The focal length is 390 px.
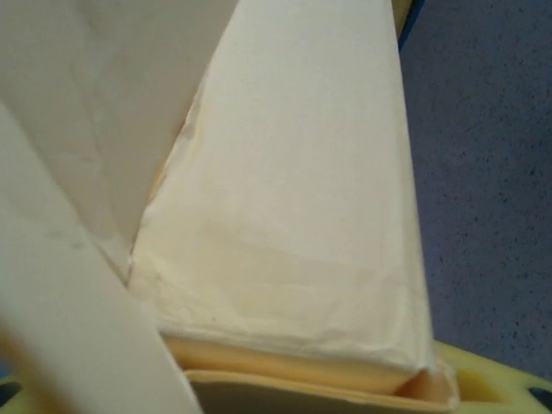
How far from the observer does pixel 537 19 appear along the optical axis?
0.304m

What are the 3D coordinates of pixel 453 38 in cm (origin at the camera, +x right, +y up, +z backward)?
(20.2, 19.1, -44.6)

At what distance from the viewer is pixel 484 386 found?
0.213 feet

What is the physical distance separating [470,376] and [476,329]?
0.274m

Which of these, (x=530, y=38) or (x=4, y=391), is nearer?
(x=4, y=391)

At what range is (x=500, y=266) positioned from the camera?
0.957 ft

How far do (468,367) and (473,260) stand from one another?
288mm

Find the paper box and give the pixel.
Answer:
[297,212]

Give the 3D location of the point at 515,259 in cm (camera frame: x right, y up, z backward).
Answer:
(16.8, -3.7, -27.9)

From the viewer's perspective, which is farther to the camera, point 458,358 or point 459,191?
point 459,191

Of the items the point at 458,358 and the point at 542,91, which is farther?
the point at 542,91

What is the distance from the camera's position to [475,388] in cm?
6.7

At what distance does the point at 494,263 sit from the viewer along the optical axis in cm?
30.0

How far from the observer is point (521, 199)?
28.4 cm

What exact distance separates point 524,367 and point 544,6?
0.263m

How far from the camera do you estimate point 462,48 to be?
0.419 meters

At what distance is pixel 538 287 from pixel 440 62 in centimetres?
31.7

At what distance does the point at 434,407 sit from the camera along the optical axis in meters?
0.058
